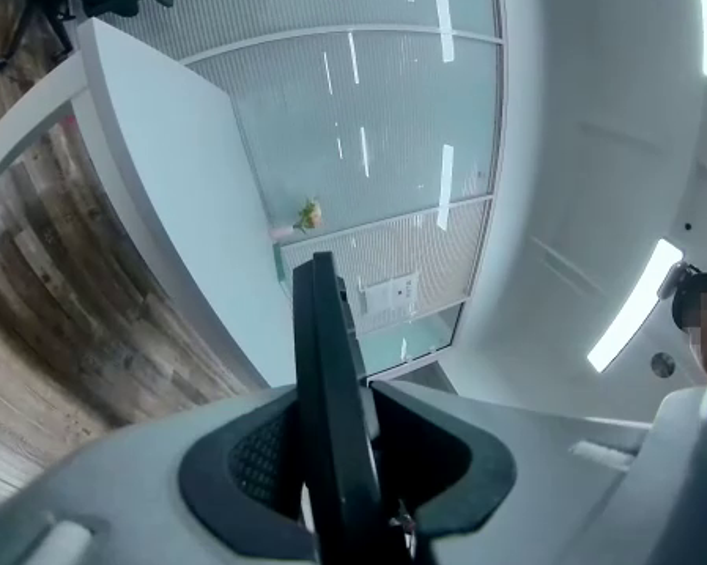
the desk at 159,202 z distance from camera: 26 centimeters
pixel 150,177 depth value: 24 centimeters
nearer to lens (pixel 162,397 / pixel 427,205): pixel 162,397
distance from camera to pixel 394,318: 223 centimeters
pixel 536,247 distance from viewpoint: 208 centimeters
deeper of pixel 396,353 and pixel 540,247: pixel 396,353
distance from pixel 162,397 to the desk at 159,202: 124 centimeters
